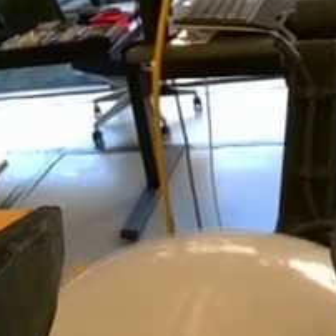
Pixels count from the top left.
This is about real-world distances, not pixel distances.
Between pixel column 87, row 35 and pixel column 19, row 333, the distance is 1.65 m.
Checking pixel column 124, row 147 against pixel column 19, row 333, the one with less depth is pixel column 19, row 333.
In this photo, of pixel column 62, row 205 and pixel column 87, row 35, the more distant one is pixel column 62, row 205.
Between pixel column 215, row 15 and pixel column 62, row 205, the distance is 1.51 m.
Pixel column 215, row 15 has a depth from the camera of 0.83 m.
